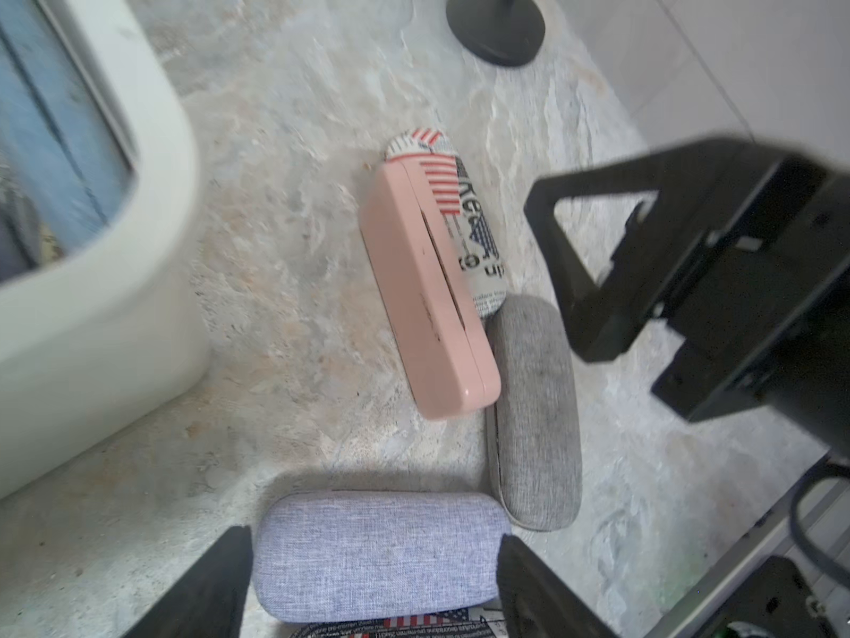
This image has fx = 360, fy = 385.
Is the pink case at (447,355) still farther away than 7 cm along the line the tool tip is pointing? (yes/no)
Yes
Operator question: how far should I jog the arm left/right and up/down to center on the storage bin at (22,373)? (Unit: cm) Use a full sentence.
To face the storage bin head-on, the hand should translate 7.3 cm to the left and 4.9 cm up.
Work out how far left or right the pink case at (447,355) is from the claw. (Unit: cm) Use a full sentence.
Laterally, the pink case at (447,355) lies away from the gripper tips by 4.1 cm to the right.
